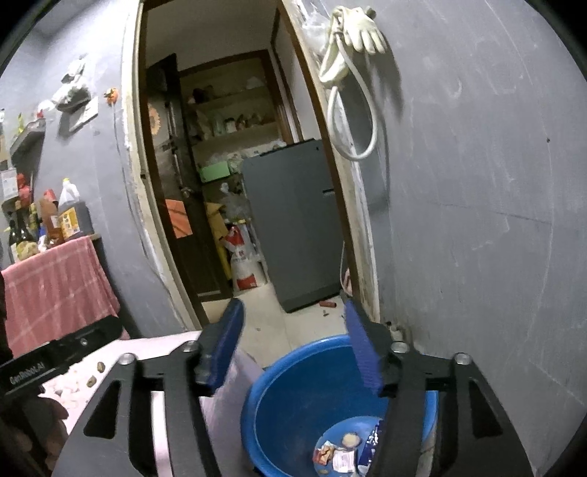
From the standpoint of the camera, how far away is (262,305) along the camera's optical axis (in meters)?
1.396

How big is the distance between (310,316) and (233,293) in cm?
73.7

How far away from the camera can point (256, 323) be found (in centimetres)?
121.5

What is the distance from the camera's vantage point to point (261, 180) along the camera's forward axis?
103.3cm

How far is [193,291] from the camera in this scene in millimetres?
849

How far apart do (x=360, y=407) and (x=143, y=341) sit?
478 millimetres

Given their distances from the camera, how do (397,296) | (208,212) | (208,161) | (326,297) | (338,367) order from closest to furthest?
(338,367)
(397,296)
(326,297)
(208,212)
(208,161)

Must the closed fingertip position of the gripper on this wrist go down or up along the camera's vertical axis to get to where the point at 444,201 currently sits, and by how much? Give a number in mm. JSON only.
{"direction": "up", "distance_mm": 147}

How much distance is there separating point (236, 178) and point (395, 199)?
47.47 inches

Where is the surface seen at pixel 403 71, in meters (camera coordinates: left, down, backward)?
(-0.300, -0.461, -0.411)

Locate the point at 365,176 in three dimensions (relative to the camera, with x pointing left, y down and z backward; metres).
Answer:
(-0.258, -0.236, -0.731)

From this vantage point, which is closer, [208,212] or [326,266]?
[326,266]

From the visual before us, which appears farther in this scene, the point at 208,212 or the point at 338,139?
the point at 208,212

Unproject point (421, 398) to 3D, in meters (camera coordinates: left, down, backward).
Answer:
(-0.041, 0.048, -0.049)

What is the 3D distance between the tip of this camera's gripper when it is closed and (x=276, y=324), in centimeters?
110.8

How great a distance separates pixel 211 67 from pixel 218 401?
7.821ft

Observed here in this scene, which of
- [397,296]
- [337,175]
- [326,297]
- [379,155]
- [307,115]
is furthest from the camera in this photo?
[307,115]

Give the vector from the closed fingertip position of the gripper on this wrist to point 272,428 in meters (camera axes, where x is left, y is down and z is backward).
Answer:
(0.032, 0.262, -0.145)

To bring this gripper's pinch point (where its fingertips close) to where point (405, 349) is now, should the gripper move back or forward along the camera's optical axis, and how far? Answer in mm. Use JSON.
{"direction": "back", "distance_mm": 54}

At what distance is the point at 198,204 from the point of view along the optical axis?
1.458 m

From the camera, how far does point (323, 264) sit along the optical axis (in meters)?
1.193

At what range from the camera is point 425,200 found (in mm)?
554

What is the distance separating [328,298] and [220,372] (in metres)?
1.248

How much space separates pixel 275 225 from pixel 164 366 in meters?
1.039

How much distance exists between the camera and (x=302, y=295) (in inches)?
48.03

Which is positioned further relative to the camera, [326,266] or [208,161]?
[208,161]

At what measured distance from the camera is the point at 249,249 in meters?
1.663
